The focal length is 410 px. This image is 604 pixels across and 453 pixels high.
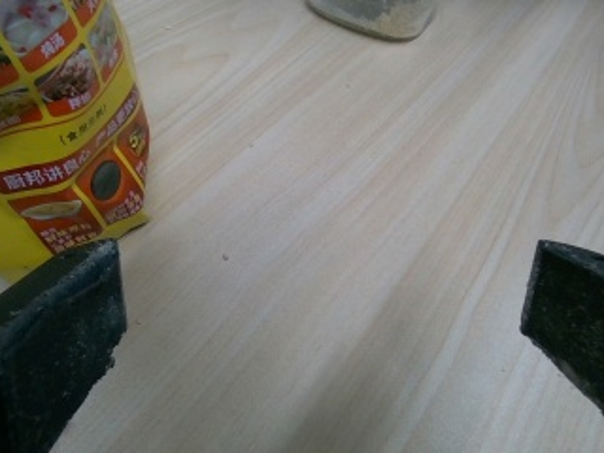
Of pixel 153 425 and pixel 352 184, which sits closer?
pixel 153 425

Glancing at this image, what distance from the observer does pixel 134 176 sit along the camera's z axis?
12.8 cm

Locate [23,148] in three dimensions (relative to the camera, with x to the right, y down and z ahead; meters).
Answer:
(-0.065, -0.018, 0.092)

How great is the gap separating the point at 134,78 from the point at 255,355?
0.302 feet

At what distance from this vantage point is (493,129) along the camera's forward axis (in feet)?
0.642

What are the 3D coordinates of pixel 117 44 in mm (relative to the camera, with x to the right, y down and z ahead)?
(-48, -47, 104)

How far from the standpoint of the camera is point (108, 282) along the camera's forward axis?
0.074m

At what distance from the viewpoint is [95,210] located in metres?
0.117

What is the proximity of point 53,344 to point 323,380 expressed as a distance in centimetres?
8.4

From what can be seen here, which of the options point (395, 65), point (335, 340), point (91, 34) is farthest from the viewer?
point (395, 65)

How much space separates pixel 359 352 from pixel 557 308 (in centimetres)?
6.5

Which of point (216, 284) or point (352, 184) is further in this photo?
point (352, 184)

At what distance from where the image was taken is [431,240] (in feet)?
0.518

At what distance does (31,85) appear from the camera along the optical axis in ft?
0.267

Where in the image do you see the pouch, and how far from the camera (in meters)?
[19,123], 0.088 meters

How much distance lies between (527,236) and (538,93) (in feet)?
0.308

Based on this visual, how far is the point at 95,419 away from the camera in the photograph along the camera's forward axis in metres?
0.113

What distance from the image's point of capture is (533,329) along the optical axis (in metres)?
0.087
